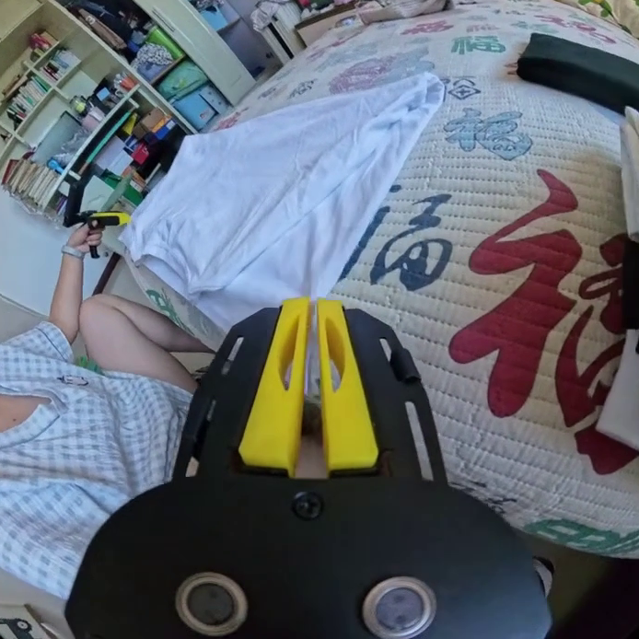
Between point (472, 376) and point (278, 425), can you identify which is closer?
point (278, 425)

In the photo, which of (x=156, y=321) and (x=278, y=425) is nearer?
(x=278, y=425)

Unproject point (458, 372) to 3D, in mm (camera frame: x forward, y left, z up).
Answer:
(146, -86, -33)

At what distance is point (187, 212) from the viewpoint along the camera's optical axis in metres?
0.359

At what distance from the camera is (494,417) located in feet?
0.423

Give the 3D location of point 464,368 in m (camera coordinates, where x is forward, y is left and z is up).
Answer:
(0.145, -0.090, -0.031)

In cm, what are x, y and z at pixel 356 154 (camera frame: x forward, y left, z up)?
(23.3, -3.9, 17.0)

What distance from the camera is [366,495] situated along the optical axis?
0.048 meters

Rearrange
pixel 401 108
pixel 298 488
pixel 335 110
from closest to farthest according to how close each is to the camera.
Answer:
pixel 298 488
pixel 401 108
pixel 335 110

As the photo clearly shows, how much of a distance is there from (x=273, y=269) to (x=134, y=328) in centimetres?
54.4

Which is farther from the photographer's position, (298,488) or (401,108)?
(401,108)

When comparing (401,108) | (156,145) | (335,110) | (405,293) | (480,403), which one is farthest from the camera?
(156,145)

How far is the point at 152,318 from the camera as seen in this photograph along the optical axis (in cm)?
62.4

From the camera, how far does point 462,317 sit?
15.2 cm

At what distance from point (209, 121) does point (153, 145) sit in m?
0.586

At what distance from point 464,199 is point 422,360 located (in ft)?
0.433

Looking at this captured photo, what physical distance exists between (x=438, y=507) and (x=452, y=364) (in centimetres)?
12.0

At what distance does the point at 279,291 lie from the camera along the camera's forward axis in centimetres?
22.7

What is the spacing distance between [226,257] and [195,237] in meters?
0.096

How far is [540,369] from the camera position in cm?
12.1

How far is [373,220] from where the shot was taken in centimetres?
20.9

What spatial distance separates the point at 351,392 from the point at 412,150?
25.2 centimetres

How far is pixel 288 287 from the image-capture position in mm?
225
